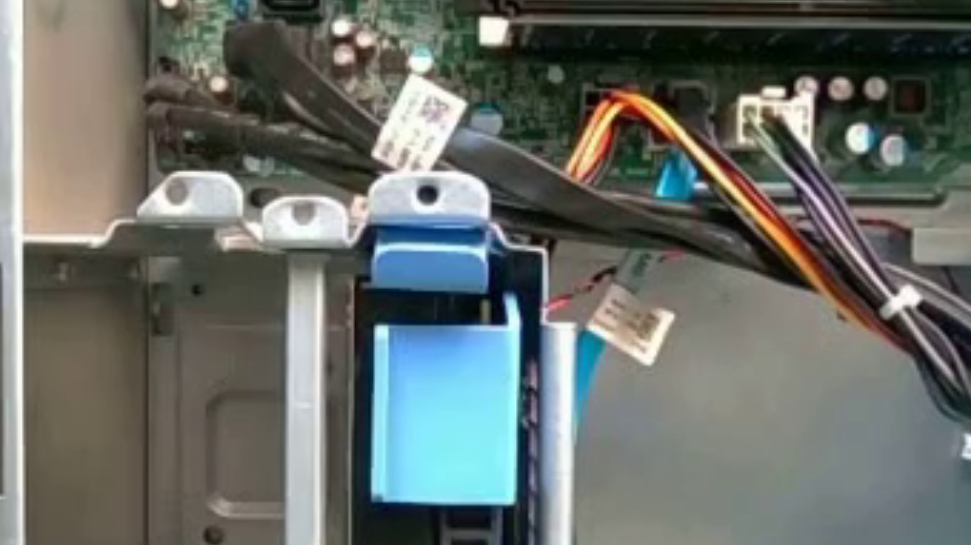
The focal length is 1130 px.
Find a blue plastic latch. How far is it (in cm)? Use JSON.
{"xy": [444, 380], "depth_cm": 16.3}
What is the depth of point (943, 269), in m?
0.310
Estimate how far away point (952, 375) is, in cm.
24.4
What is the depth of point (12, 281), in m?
0.153
